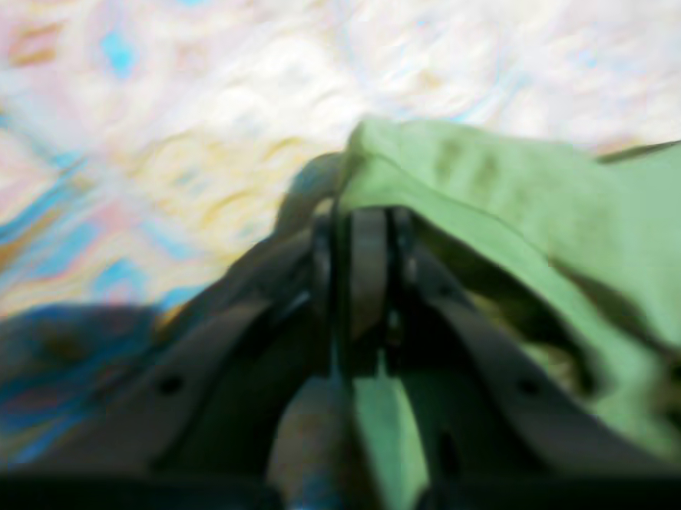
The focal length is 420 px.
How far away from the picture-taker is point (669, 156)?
9.58 inches

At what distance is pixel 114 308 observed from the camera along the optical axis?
0.450 ft

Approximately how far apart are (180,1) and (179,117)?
1.64 inches

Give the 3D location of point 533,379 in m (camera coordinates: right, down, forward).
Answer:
(0.030, 0.020, 0.065)

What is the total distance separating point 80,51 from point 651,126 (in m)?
0.297

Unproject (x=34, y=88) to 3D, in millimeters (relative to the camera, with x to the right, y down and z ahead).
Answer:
(-94, -51, 131)

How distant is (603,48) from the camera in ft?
0.761

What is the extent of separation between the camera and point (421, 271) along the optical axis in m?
0.090

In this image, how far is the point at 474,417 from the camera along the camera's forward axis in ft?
0.217

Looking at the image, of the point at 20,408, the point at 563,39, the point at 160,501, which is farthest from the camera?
the point at 563,39

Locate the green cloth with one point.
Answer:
(552, 225)

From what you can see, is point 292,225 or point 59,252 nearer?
point 59,252

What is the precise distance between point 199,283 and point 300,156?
61 millimetres

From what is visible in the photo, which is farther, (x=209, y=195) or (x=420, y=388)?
(x=209, y=195)

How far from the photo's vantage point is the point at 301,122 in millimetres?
163

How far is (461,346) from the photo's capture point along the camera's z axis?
0.072 metres

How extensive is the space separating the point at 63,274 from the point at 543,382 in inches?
5.36

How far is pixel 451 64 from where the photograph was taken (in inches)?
7.52
